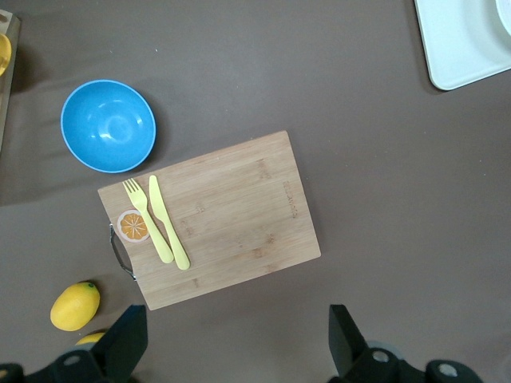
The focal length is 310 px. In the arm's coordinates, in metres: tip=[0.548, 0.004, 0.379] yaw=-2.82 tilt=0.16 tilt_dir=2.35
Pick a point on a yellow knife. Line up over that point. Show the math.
Yellow knife: pixel (155, 195)
Going straight down, the gripper lands at: (235, 181)
Error right in the image ~ -0.134 m
Error up in the image ~ -0.017 m
Image right, in the arm's axes = (cos(yaw), sin(yaw)) = (cos(-2.82), sin(-2.82)) = (-0.949, -0.316)
Image up, in the arm's axes = (-sin(yaw), cos(yaw)) = (0.316, -0.949)
Move = error right * image right + error up * image up = -0.134 * (-0.949, -0.316) + (-0.017) * (0.316, -0.949) = (0.122, 0.058) m
Goal = tip + move = (0.548, 0.004) + (0.122, 0.058) = (0.670, 0.062) m
Length of the move = sqrt(0.122**2 + 0.058**2) = 0.135 m
Lined up before moving (within 0.02 m)? 0.135 >= 0.02, so no
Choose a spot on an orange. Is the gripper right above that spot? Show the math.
Orange: pixel (132, 227)
Going straight down, the gripper lands at: (235, 181)
Error right in the image ~ -0.177 m
Error up in the image ~ -0.071 m
Image right, in the arm's axes = (cos(yaw), sin(yaw)) = (cos(-2.82), sin(-2.82)) = (-0.949, -0.316)
Image up, in the arm's axes = (-sin(yaw), cos(yaw)) = (0.316, -0.949)
Move = error right * image right + error up * image up = -0.177 * (-0.949, -0.316) + (-0.071) * (0.316, -0.949) = (0.146, 0.123) m
Goal = tip + move = (0.548, 0.004) + (0.146, 0.123) = (0.694, 0.127) m
Length of the move = sqrt(0.146**2 + 0.123**2) = 0.191 m
Lined up (within 0.02 m)? 0.191 >= 0.02, so no
